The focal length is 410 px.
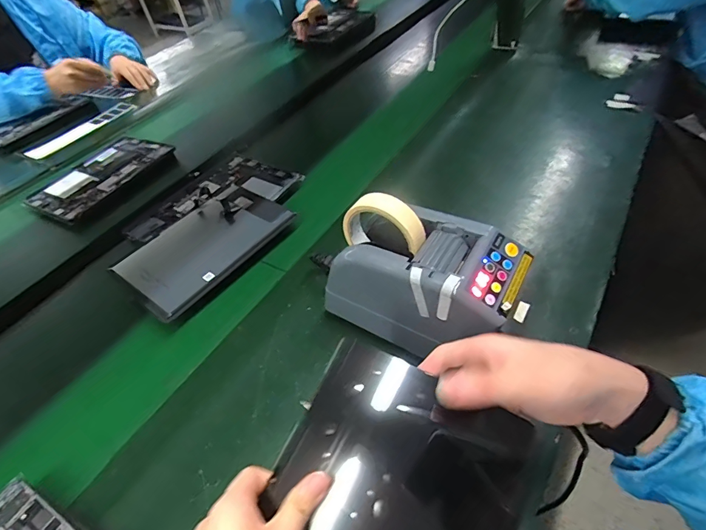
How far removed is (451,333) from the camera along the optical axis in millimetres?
421

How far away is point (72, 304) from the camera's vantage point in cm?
61.8

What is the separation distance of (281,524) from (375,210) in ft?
0.931

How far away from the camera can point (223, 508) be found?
0.277 m

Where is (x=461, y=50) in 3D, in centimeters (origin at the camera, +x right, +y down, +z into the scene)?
(24.0, -47.4, 90.7)

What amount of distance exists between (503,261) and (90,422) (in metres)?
0.488

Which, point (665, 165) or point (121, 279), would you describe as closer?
point (121, 279)

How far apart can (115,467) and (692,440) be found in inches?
19.38

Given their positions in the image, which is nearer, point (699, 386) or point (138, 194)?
point (699, 386)

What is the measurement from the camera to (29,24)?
1163 millimetres

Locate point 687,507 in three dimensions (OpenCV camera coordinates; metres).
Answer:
(0.245, 0.178, 0.300)

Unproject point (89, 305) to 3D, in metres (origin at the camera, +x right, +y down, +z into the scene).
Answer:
(-0.394, 0.060, 0.615)

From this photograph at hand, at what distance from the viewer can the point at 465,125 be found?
0.820 m

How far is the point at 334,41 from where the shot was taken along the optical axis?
1.266 m

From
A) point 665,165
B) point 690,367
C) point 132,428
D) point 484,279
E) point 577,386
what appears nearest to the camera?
point 577,386

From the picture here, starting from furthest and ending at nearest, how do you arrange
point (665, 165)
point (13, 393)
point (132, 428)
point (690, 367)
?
point (690, 367) > point (665, 165) > point (13, 393) > point (132, 428)

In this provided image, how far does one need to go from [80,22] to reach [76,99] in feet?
1.125

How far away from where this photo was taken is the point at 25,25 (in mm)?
1160

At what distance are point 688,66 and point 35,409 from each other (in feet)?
4.877

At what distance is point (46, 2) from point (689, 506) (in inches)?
67.62

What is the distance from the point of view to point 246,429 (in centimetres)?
44.7

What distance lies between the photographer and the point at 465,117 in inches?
33.25

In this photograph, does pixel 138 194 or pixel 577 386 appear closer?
pixel 577 386
